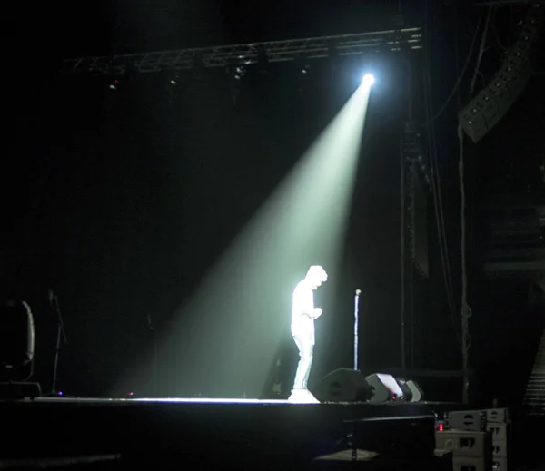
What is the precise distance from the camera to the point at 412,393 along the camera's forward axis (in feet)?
27.0

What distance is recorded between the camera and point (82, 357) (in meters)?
8.76

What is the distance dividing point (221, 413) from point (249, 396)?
18.2 ft

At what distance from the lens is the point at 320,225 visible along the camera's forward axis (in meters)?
9.35

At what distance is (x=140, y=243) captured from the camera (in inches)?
362

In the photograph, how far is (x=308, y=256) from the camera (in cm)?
926

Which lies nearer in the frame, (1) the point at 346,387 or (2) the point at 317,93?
(1) the point at 346,387

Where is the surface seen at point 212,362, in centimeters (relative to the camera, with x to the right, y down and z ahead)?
(-81, 171, 910)

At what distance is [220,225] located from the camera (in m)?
9.39

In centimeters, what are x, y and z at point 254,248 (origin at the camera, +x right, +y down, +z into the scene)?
(-25, 18, 941)

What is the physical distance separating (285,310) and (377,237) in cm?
159

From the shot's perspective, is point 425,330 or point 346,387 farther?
point 425,330

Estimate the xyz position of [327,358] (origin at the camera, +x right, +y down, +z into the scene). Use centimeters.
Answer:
(71, 158, 867)

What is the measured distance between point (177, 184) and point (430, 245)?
5.57 metres

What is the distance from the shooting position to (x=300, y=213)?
9.63 meters

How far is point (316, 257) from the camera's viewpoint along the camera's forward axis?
9227 millimetres

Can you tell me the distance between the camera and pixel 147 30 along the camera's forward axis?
27.1ft

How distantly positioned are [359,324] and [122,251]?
3.30 metres

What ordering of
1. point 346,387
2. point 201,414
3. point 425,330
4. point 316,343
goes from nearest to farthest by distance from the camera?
point 201,414, point 346,387, point 316,343, point 425,330

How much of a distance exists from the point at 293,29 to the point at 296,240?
2860 millimetres

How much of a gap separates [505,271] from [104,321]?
7.75 meters

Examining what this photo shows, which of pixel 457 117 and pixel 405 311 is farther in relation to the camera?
pixel 457 117

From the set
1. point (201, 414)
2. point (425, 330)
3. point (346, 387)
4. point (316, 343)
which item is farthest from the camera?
point (425, 330)
